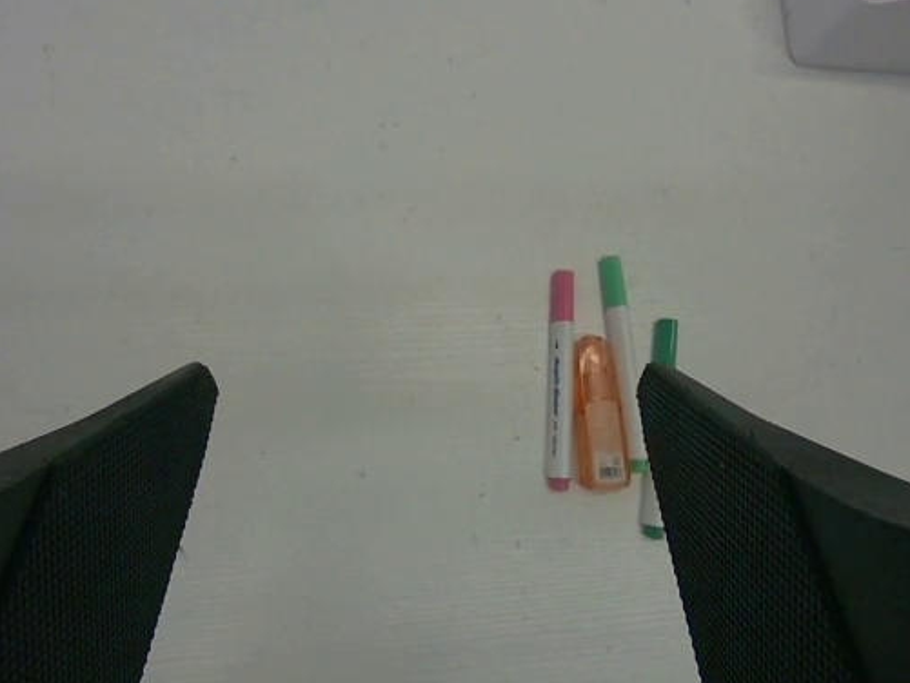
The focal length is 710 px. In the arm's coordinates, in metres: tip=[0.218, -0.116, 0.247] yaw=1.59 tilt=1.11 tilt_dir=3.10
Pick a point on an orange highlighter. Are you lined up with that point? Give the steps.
Orange highlighter: pixel (602, 455)
Spot straight below the gripper: (380, 460)
Offset right in the image ≈ 0.118 m
Offset up in the image ≈ 0.003 m
Image right, in the arm's axes = (cos(yaw), sin(yaw)) = (cos(1.59), sin(1.59)) = (-0.019, 1.000)
Image up, in the arm's axes = (-sin(yaw), cos(yaw)) = (-1.000, -0.019)
Move = offset right × image right + offset up × image up = 0.118 × (-0.019, 1.000) + 0.003 × (-1.000, -0.019) = (-0.005, 0.118) m
Target = tip + move = (0.218, -0.116) + (-0.005, 0.118) = (0.213, 0.002) m
Length of the move = √((-0.005)² + 0.118²) = 0.118 m
Lined up (within 0.02 m)? 0.118 ≥ 0.02, so no
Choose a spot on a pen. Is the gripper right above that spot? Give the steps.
Pen: pixel (562, 307)
Spot straight below the gripper: (380, 460)
Offset right in the image ≈ 0.101 m
Offset up in the image ≈ 0.084 m
Image right, in the arm's axes = (cos(yaw), sin(yaw)) = (cos(1.59), sin(1.59)) = (-0.019, 1.000)
Image up, in the arm's axes = (-sin(yaw), cos(yaw)) = (-1.000, -0.019)
Move = offset right × image right + offset up × image up = 0.101 × (-0.019, 1.000) + 0.084 × (-1.000, -0.019) = (-0.086, 0.099) m
Target = tip + move = (0.218, -0.116) + (-0.086, 0.099) = (0.132, -0.017) m
Length of the move = √((-0.086)² + 0.099²) = 0.131 m
Lined up (within 0.02 m)? 0.131 ≥ 0.02, so no
